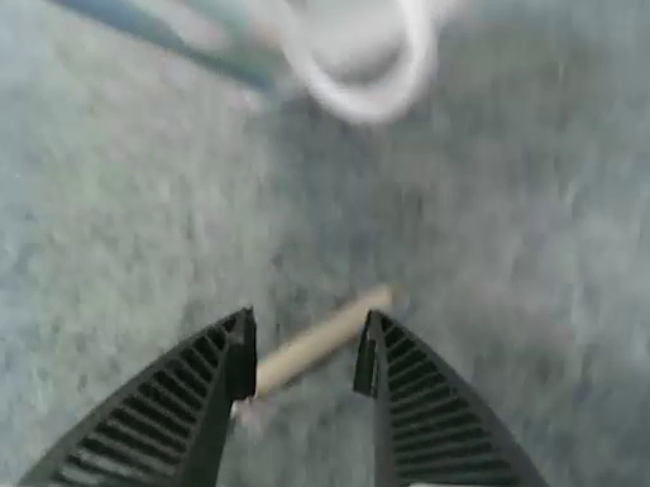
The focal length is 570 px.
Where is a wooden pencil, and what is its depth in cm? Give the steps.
Location: (329, 334)
Endpoints: (311, 325), (330, 354)
Apparent size = √((330 − 311)² + (354 − 325)²) = 35 px
Physical size ≈ 1.4 cm
Distance = focal length × physical size / apparent size = 570 × 1.4 / 35 = 22.8 cm
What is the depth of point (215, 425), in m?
0.106
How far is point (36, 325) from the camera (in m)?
0.261
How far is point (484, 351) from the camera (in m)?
0.210
